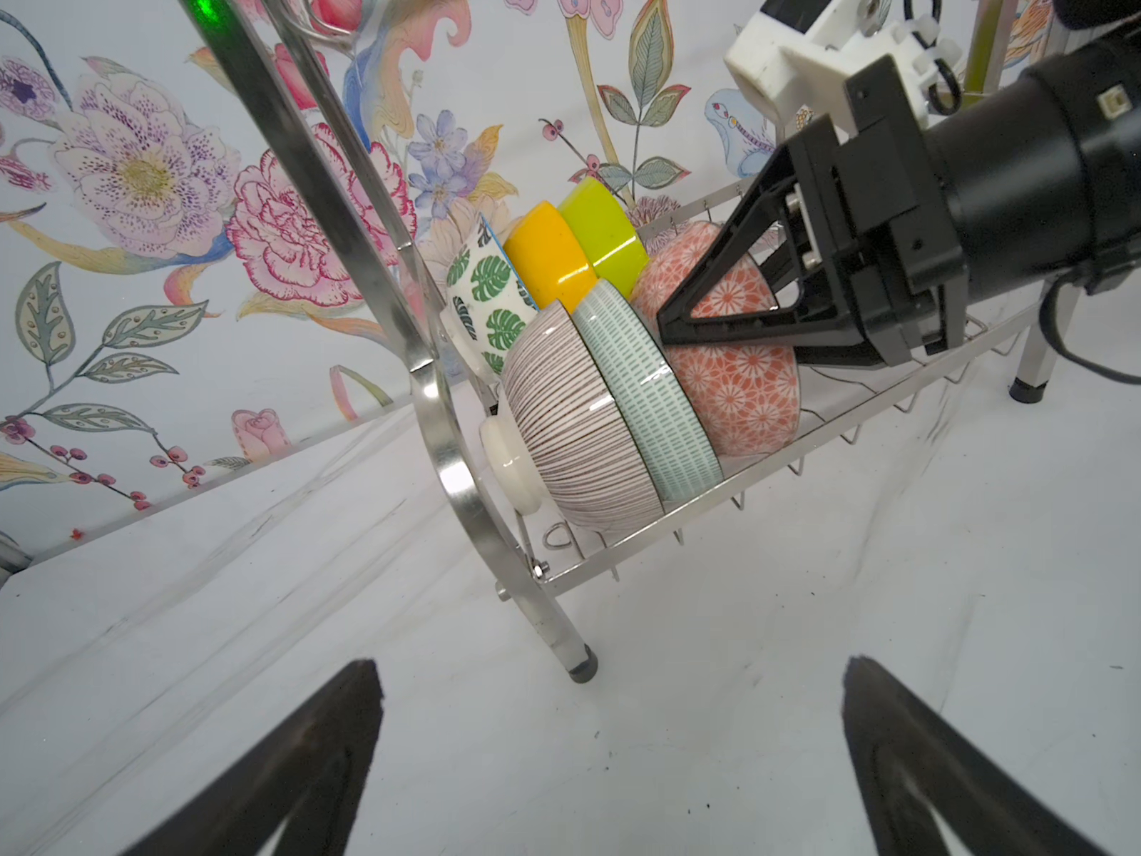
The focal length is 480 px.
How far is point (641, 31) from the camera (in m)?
0.417
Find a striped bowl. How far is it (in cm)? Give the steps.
Location: (569, 417)
Edge pixels: (525, 329), (622, 532)
Span in the image = √((622 − 525)² + (532 − 329)²) = 225 px
Physical span ≈ 9.3 cm
Distance = focal length × physical span / span in the image = 480 × 9.3 / 225 = 19.8 cm
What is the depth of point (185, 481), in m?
0.505
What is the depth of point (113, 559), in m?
0.427
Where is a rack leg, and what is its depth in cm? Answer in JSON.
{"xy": [1035, 384], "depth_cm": 28.6}
